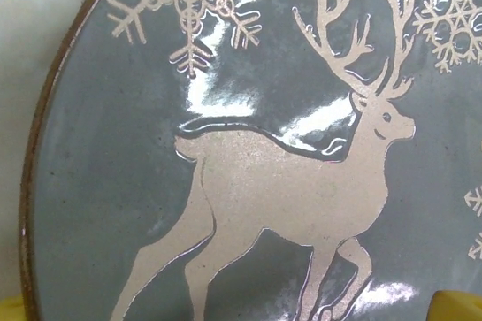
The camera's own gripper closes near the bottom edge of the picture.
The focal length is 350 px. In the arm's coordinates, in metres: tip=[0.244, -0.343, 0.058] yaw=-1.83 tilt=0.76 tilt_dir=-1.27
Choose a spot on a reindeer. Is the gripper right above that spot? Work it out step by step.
Reindeer: pixel (267, 203)
Going straight down, the gripper lands at: (234, 294)
Gap right in the image ~ 0.013 m
Gap up in the image ~ 0.025 m
Image right, in the arm's axes = (cos(yaw), sin(yaw)) = (cos(-1.83), sin(-1.83)) = (-0.256, -0.967)
Image up, in the arm's axes = (-sin(yaw), cos(yaw)) = (0.967, -0.256)
Move = gap right * image right + gap up * image up = 0.013 * (-0.256, -0.967) + 0.025 * (0.967, -0.256) = (0.021, -0.019) m
Goal = tip + move = (0.244, -0.343) + (0.021, -0.019) = (0.265, -0.362) m
Length of the move = sqrt(0.021**2 + (-0.019)**2) = 0.028 m
Lined up (within 0.02 m)? 0.028 >= 0.02, so no
